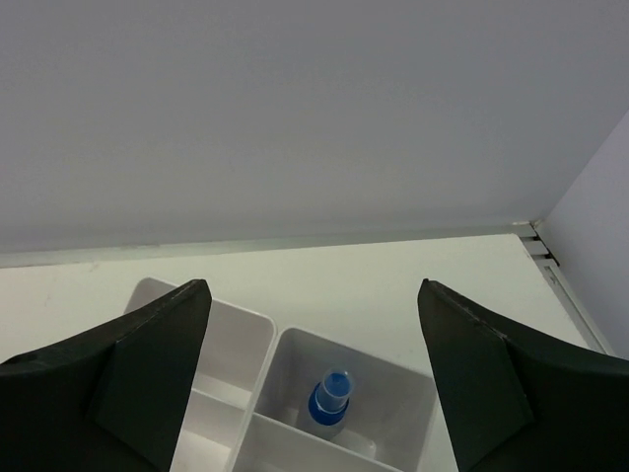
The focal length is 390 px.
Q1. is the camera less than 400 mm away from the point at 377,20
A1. Yes.

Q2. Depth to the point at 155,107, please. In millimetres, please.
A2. Approx. 316 mm.

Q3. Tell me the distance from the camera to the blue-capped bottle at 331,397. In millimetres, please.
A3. Approx. 212 mm.

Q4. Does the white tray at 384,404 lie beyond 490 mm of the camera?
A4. No.

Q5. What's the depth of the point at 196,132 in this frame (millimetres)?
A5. Approx. 340 mm.

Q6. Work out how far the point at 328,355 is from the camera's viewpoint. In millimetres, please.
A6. Approx. 234 mm.

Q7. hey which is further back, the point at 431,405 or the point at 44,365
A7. The point at 431,405.

